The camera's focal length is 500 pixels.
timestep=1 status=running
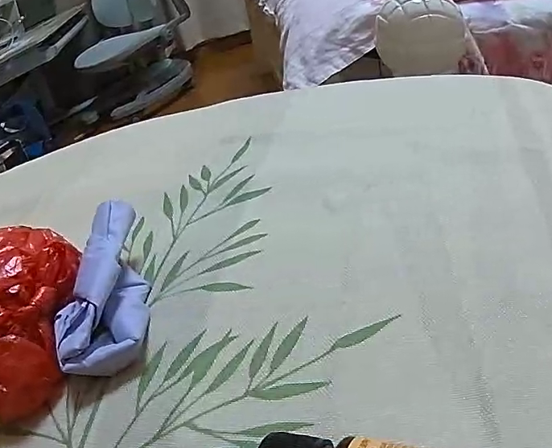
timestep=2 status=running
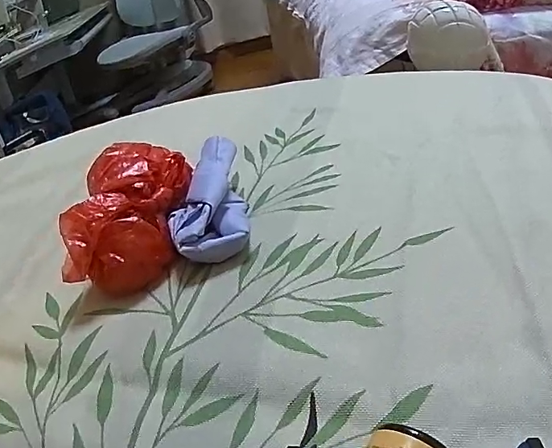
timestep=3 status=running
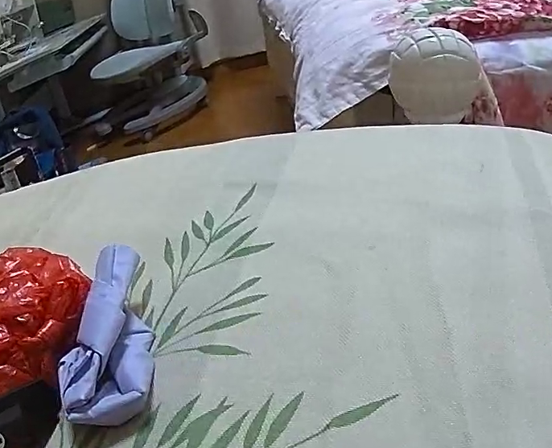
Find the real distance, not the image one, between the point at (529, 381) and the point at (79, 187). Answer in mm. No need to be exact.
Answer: 297 mm
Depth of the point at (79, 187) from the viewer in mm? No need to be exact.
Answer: 323 mm
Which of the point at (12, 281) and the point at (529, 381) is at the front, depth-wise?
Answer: the point at (529, 381)
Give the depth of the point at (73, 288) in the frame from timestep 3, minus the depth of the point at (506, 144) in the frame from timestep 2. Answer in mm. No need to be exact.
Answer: -60 mm
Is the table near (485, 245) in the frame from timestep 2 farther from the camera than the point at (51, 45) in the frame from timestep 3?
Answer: no
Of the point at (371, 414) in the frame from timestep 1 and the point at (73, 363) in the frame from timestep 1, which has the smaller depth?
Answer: the point at (371, 414) in the frame from timestep 1
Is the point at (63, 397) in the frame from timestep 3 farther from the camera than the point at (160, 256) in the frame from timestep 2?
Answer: no
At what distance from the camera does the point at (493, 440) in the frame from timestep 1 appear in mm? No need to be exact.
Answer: 104 mm
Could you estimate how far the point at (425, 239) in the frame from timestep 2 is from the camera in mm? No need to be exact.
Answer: 185 mm
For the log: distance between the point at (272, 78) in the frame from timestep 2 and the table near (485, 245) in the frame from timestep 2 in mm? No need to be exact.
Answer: 2254 mm
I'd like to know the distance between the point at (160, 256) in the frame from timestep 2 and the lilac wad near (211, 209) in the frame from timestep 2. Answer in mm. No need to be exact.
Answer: 28 mm
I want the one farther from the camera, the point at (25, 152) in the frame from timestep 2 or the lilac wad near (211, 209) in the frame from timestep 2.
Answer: the point at (25, 152) in the frame from timestep 2
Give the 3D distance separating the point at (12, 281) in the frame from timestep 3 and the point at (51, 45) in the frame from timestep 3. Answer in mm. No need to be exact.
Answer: 2078 mm
